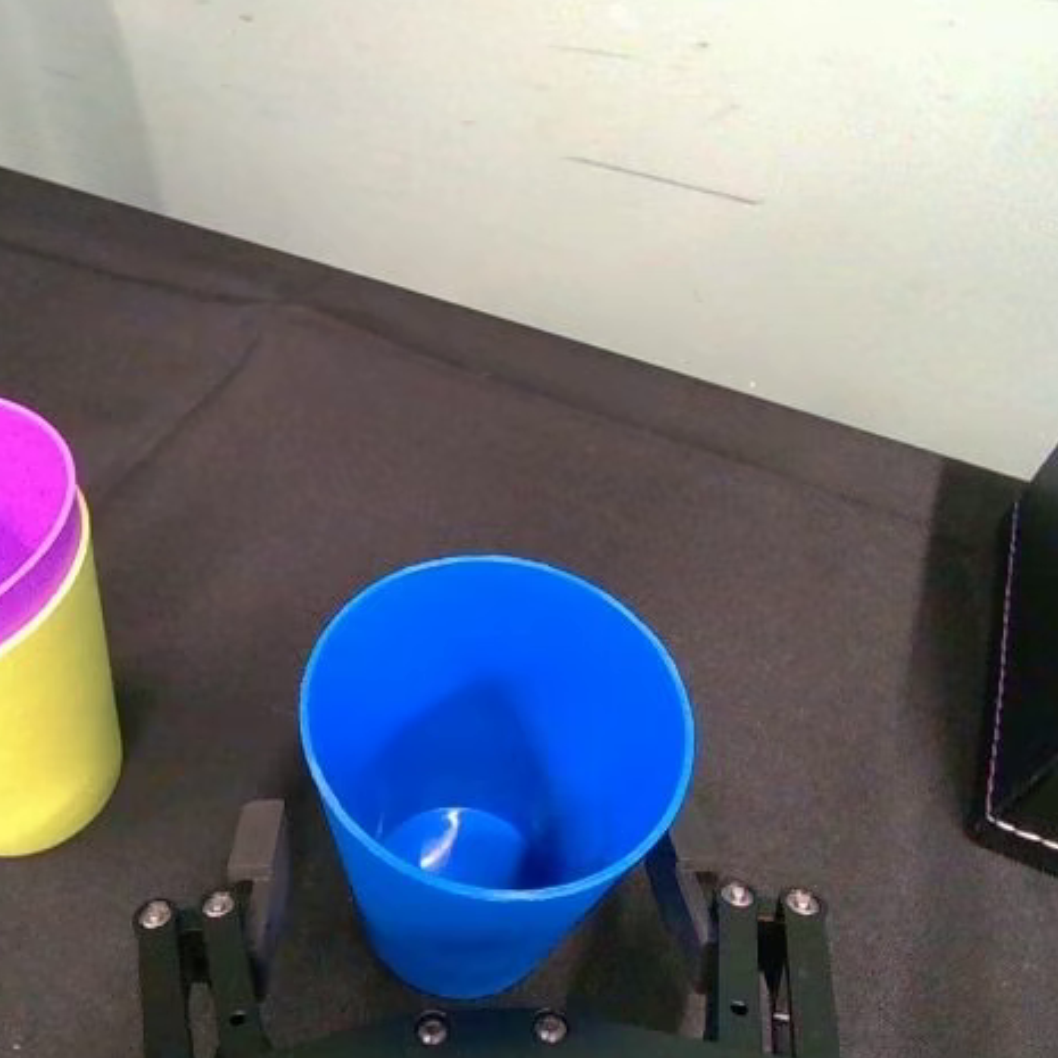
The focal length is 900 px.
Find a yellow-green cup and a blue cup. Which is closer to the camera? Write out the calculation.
Yellow-green cup: at (1, 747), depth ≈ 16.5 cm
Blue cup: at (501, 731), depth ≈ 19.6 cm
Comparison: 16.5 < 19.6
Closer: yellow-green cup
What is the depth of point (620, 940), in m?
0.198
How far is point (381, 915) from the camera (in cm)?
15.9
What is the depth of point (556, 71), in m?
0.543
